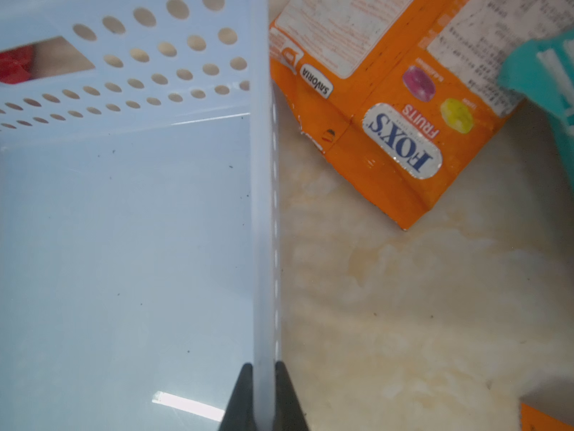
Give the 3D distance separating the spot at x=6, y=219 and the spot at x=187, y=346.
They're about 0.168 m apart.

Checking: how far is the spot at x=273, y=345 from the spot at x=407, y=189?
roughly 0.102 m

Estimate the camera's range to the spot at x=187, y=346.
The camera is 0.140 m from the spot at x=187, y=346.

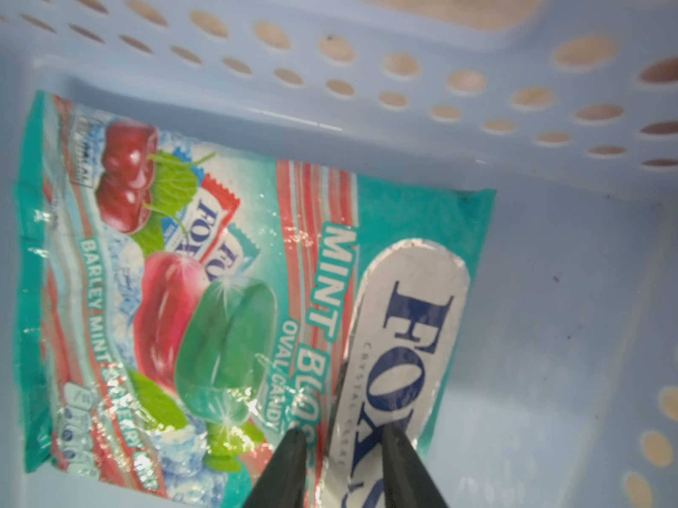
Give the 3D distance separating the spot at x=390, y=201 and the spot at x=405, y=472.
They're about 0.069 m apart.

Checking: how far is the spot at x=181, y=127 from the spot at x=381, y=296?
roughly 0.088 m

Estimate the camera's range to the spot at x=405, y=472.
The camera is 0.066 m from the spot at x=405, y=472.

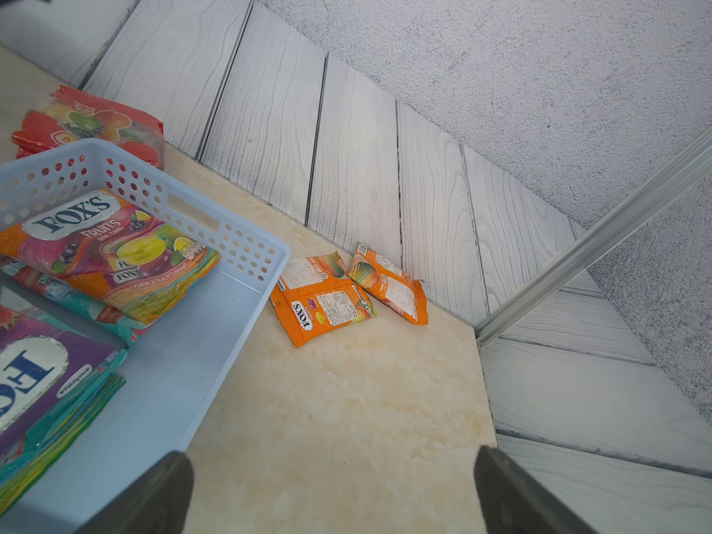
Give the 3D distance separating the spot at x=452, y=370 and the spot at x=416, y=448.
They're about 0.168 m apart.

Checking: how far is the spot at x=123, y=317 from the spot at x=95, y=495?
roughly 0.131 m

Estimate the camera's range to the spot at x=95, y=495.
The camera is 0.195 m from the spot at x=95, y=495.

